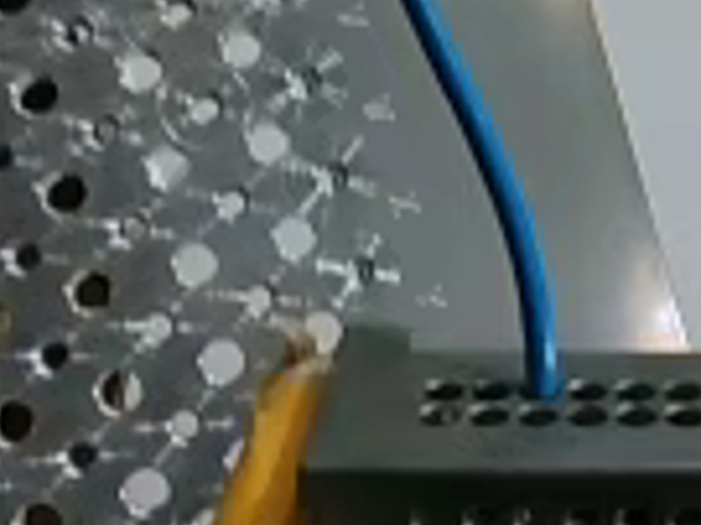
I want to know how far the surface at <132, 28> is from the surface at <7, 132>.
3.1 cm
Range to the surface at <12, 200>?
30.9 cm
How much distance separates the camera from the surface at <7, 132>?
30.9 cm
